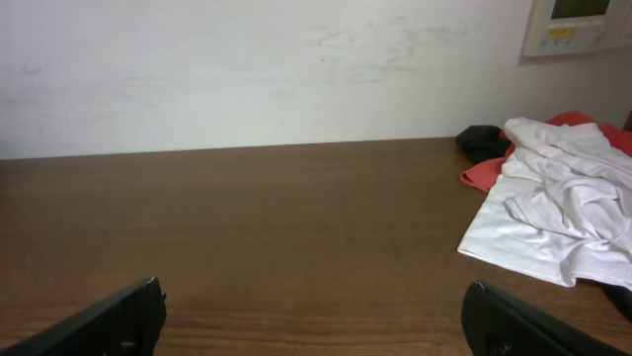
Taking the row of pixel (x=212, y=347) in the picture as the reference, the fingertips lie above it.
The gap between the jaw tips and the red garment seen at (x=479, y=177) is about 436 mm.
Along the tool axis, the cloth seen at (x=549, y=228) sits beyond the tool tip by 227 mm.
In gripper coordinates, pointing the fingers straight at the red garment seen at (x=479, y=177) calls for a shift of 236 mm to the right and 120 mm down.
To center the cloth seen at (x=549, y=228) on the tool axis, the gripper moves 261 mm to the right and 128 mm down.
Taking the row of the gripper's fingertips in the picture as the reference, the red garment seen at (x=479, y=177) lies above it.
